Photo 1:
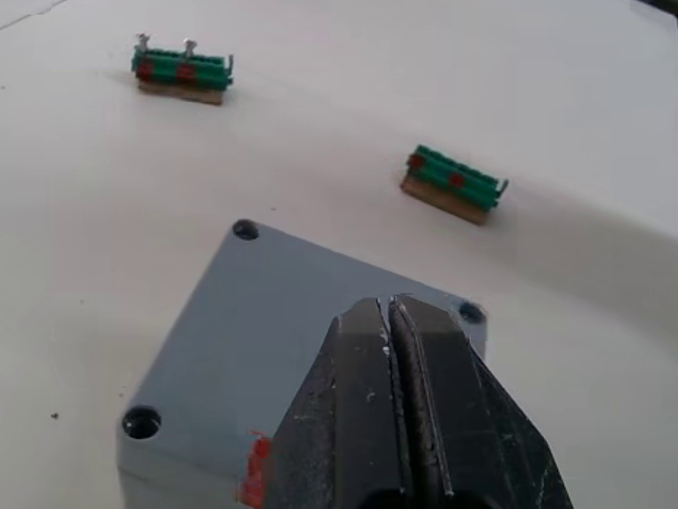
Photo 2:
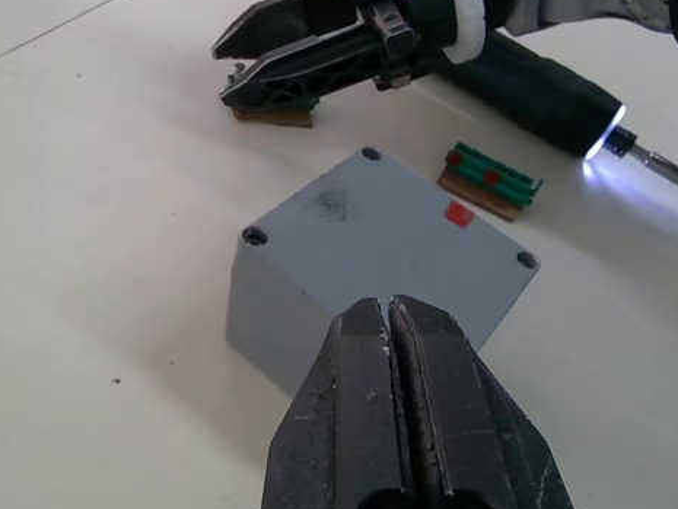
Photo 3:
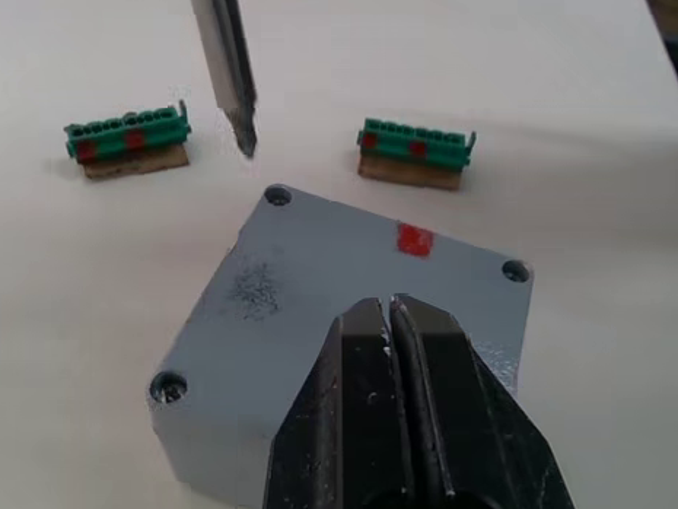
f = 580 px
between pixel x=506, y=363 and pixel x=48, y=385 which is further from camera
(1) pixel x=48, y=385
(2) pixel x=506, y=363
(1) pixel x=48, y=385
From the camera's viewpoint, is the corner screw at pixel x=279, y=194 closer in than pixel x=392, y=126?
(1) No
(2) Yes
(2) Yes
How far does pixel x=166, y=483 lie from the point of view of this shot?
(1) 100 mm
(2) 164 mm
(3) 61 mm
(2) 164 mm
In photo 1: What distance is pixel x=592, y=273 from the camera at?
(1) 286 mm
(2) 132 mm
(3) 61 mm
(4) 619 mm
(1) 286 mm
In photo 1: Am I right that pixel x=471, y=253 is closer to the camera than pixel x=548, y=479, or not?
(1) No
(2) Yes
(1) No
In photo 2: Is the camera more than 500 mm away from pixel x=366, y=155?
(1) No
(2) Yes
(1) No
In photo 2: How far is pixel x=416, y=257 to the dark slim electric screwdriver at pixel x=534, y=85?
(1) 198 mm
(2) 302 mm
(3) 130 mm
(1) 198 mm
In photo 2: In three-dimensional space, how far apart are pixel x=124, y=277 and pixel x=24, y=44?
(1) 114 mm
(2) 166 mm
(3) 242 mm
(2) 166 mm
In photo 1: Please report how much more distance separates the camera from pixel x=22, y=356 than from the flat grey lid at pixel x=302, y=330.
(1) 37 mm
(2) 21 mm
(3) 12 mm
(1) 37 mm
